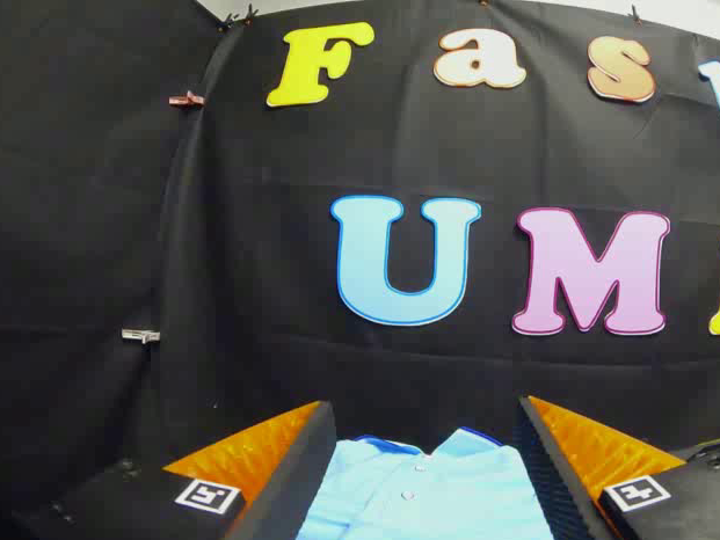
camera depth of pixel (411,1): 0.844 metres
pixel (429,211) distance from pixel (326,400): 0.537 metres
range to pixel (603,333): 0.680 metres
